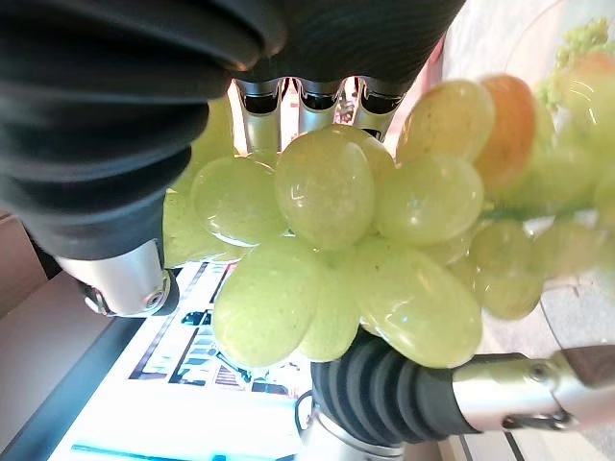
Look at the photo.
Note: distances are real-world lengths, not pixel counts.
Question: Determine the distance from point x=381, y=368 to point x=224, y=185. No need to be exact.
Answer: Approx. 4 inches.

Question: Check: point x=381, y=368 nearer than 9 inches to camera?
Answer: Yes.

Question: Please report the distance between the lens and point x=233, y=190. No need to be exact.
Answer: Approx. 3 inches.

